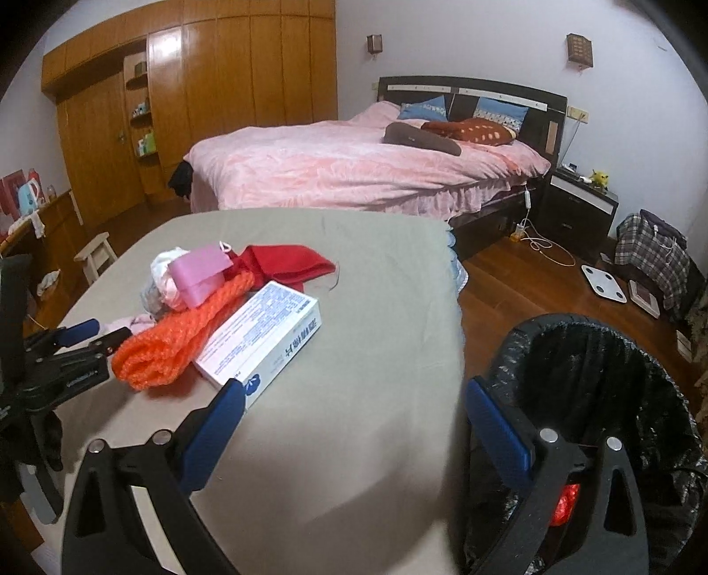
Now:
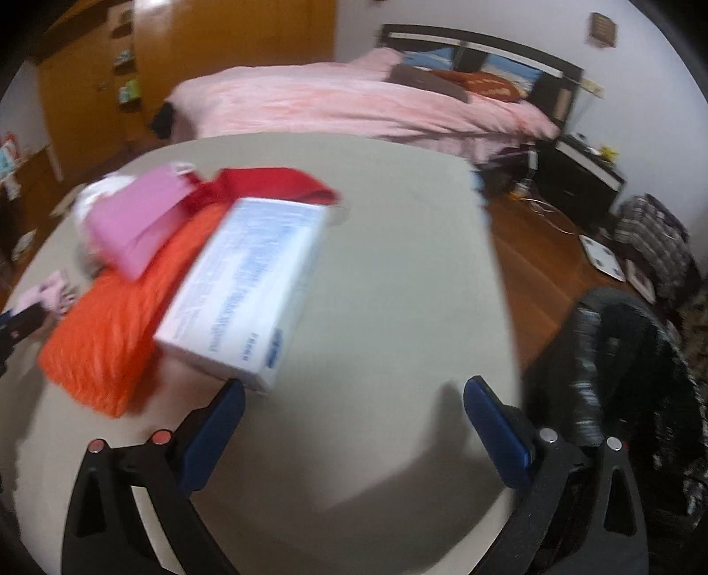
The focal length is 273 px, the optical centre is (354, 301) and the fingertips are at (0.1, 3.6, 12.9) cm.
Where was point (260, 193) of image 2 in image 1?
[277, 266]
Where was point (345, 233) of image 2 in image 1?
[337, 295]
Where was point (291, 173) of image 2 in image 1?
[299, 249]
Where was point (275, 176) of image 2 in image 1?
[287, 252]
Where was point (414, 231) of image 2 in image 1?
[389, 292]
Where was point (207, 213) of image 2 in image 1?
[239, 277]
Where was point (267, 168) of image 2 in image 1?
[281, 245]
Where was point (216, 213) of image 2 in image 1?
[245, 277]
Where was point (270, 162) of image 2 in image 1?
[283, 240]
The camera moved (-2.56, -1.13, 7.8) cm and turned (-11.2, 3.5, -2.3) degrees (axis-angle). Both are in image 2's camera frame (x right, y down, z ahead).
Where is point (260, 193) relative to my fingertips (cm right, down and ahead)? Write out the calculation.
Same point in image 1: (277, 266)
Lens distortion: too large to triangulate
Estimated depth ≈ 19.1 cm
Right of the camera ≈ -7.3 cm
Down from the camera ≈ -8.4 cm
Offset = (right, down, depth) - fingertips = (-7.3, -8.4, 19.1) - (0.1, 3.6, 12.9) = (-7.4, -12.0, 6.2) cm
Between the fingers? no
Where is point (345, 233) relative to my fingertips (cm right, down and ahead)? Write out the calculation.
Same point in image 1: (337, 295)
Lens distortion: small
With the camera's turn undone = (337, 295) rotated by (11.2, -3.5, 2.3) degrees = (321, 239)
Disparity in x = 321 - 345 = -24 px
Pixels from centre = 321 - 354 = -33 px
Depth = (focal length * move right - pixels from centre * move ahead) / disparity = (273 * (-2.56) - (-33) * 7.8) / (-24) = (-698.88 - (-257.4)) / (-24) = -441.48 / (-24) = 18.4 cm
Right of the camera = (x - centre x) * depth / focal length = (345 - 354) * 18.4 / 273 = -0.6 cm
Down from the camera = (y - centre y) * depth / focal length = (233 - 301) * 18.4 / 273 = -4.6 cm
Offset = (right, down, depth) - fingertips = (-0.6, -4.6, 18.4) - (0.1, 3.6, 12.9) = (-0.7, -8.2, 5.5) cm
Between the fingers? no
